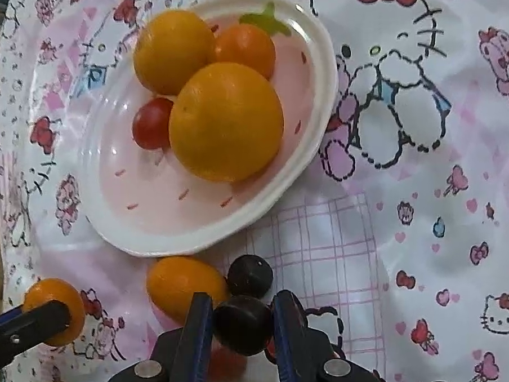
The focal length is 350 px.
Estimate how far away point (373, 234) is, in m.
0.155
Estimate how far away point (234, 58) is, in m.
0.194
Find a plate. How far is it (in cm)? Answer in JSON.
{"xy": [144, 205], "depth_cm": 22.9}
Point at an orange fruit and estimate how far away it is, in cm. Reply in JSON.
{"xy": [226, 121], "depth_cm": 16.0}
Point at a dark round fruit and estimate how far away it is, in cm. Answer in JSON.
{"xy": [251, 276], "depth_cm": 16.9}
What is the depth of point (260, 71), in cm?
19.9
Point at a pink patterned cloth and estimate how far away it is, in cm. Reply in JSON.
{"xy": [495, 225], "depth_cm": 12.0}
